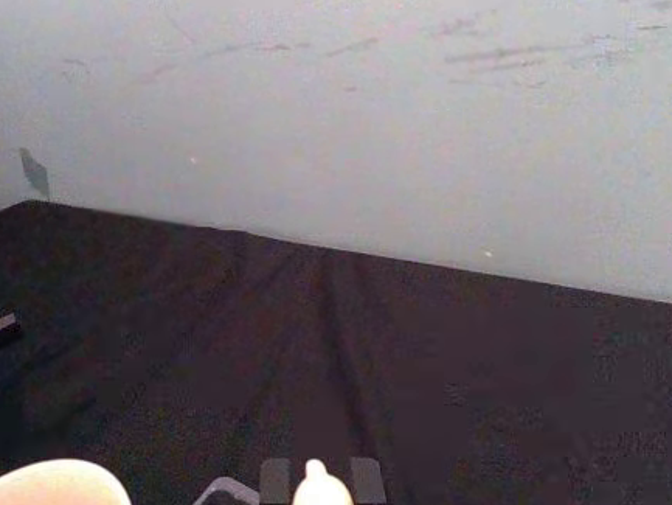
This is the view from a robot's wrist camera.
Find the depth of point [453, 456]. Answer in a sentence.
Looking through the camera, point [453, 456] is about 33.4 cm away.

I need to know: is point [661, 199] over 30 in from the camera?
No

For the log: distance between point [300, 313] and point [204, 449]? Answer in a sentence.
Point [300, 313] and point [204, 449] sit about 13.3 cm from each other.

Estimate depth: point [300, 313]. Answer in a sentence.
Point [300, 313] sits 47.0 cm from the camera.

